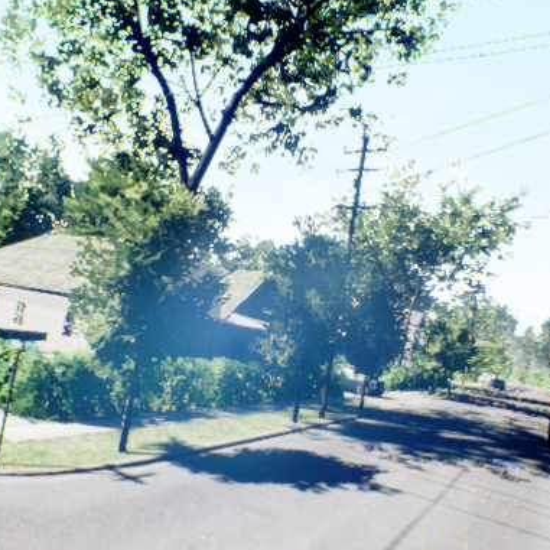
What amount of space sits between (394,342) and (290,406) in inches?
240

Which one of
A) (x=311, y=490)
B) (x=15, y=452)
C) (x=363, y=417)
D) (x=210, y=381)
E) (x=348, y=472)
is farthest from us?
(x=363, y=417)

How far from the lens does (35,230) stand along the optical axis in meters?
77.5

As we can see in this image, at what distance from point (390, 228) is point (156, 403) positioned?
26889 mm

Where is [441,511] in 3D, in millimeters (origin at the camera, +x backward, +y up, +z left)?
(-9932, -5276, -3688)

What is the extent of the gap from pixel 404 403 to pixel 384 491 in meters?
19.9

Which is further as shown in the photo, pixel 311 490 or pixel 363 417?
pixel 363 417

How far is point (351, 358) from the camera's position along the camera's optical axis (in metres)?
23.8

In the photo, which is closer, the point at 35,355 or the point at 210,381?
the point at 35,355

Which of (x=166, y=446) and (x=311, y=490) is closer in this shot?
(x=311, y=490)

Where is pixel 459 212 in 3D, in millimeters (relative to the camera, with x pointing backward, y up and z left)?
(-33015, 4322, -13232)

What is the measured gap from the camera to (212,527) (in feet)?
24.4

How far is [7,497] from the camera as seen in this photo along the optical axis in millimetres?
7342

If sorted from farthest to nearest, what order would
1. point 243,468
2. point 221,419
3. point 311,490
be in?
point 221,419 > point 243,468 > point 311,490

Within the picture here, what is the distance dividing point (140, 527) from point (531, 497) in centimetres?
1075

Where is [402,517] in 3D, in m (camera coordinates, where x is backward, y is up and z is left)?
(-9.21, -5.00, -2.61)

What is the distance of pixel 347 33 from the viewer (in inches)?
799

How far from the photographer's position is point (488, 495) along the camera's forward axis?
11.7 m

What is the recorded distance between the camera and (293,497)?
9419mm

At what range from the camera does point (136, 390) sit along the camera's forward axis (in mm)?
10496

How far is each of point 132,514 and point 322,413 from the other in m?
12.3

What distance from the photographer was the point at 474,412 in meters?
31.3

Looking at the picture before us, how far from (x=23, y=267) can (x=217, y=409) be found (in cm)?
2174
